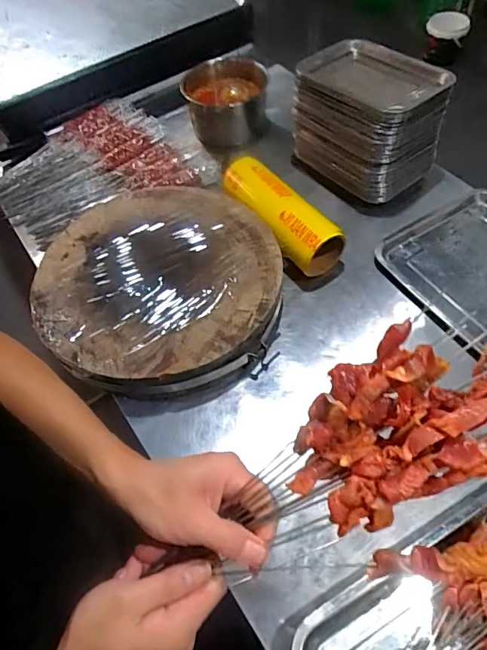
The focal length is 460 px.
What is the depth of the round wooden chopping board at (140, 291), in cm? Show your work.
Edge pixels: (30, 289), (282, 289)
True span ≈ 42.6 cm
Apparent span = 282 − 30 = 252 px
Depth = focal length × true span / apparent span = 460 × 42.6 / 252 = 77.8 cm
